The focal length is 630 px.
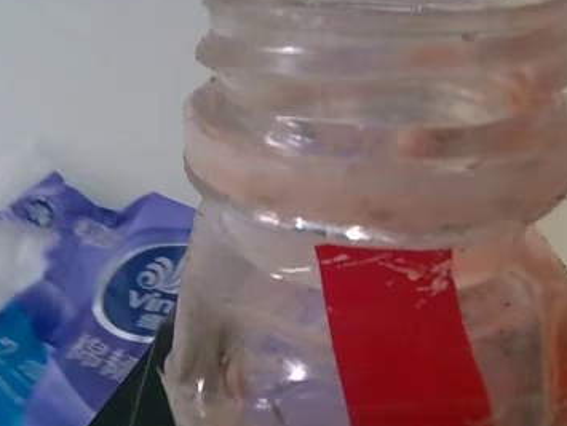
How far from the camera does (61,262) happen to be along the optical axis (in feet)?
1.41

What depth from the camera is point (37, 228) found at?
1.417ft

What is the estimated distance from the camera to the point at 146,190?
1.632 feet

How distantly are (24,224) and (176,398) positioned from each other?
0.40 meters

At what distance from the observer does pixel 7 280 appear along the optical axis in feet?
1.35

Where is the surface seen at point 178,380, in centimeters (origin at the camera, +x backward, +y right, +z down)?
(-6.7, -1.1, 1.8)

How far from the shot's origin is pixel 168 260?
1.450 ft

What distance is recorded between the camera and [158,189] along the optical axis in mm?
502

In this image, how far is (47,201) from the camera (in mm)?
442

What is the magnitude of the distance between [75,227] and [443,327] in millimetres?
413

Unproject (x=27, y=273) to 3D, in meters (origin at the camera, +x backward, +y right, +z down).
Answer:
(-0.418, -0.169, 0.040)

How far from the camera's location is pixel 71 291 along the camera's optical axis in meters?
0.42

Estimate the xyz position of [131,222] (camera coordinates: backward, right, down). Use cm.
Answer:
(-45.3, -10.8, 0.7)

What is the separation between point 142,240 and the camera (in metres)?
0.45
